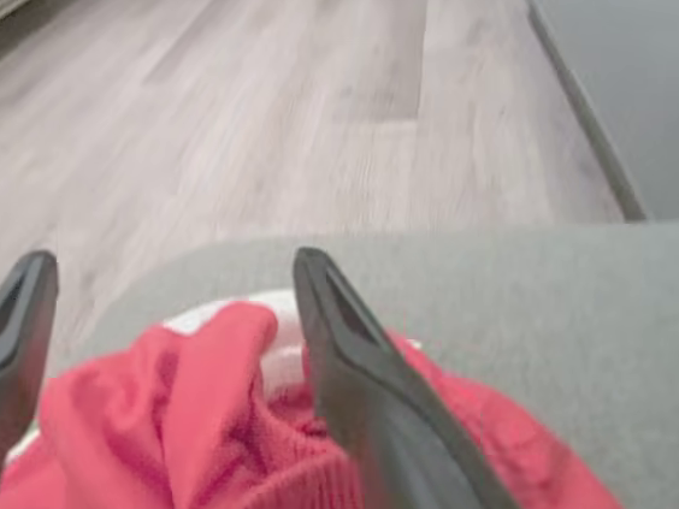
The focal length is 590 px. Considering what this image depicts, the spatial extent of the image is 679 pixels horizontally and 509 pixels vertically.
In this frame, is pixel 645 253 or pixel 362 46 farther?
pixel 362 46

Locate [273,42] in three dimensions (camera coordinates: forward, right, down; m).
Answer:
(1.580, -0.171, -0.574)

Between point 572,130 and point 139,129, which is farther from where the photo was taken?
point 139,129

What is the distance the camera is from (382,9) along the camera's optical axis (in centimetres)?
163.4

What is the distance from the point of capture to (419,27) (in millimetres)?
1501

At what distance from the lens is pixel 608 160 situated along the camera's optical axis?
86.6 cm

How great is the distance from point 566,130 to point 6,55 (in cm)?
188.4

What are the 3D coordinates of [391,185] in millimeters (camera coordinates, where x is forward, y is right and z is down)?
(1014, 80, -113)

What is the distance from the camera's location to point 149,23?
75.73 inches

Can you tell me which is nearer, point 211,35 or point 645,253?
point 645,253

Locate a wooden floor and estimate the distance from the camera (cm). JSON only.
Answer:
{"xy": [183, 75], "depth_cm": 151.2}

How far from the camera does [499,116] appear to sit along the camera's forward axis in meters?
1.136

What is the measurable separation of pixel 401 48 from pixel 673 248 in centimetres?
120.2

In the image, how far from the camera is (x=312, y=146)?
1.147 m

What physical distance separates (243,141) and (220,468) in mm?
1097

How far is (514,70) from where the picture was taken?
126.4cm

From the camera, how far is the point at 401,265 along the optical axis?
327mm

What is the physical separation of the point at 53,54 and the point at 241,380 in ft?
6.739
